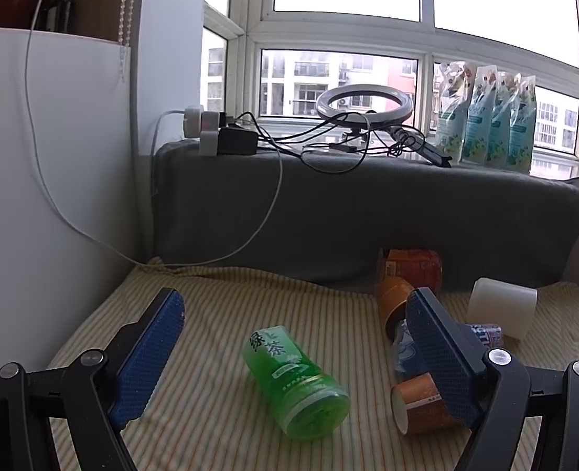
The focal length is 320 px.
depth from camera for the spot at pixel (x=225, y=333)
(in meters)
The spot at pixel (x=225, y=333) sits 0.398 m from the camera.
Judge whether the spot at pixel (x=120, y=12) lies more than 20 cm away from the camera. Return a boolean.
True
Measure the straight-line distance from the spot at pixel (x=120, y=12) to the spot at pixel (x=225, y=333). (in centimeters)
A string stretched from the spot at pixel (x=120, y=12) to the spot at pixel (x=225, y=333) would measure 53.3 cm.
